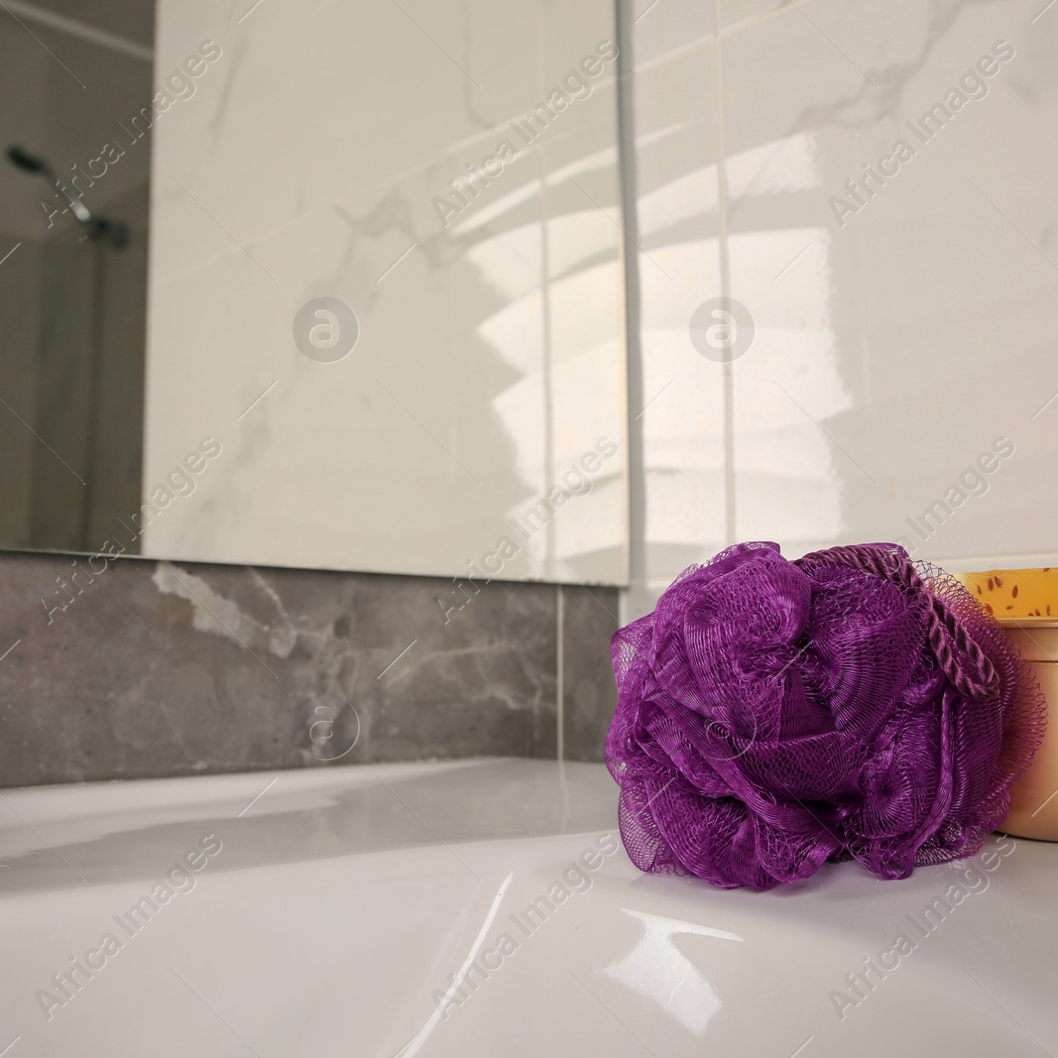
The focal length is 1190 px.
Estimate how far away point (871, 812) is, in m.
0.33
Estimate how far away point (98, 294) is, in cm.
49.6
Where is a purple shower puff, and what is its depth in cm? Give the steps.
Pixel: (814, 717)
Opposite edges: (608, 740), (1039, 695)
Span in pixels = √((1039 - 608)² + (740 - 695)²) = 433 px
Actual span ≈ 12.0 cm
Distance from the camera = focal length · actual span / span in pixels = 1190 · 12.0 / 433 = 33.0 cm
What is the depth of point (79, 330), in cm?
48.9
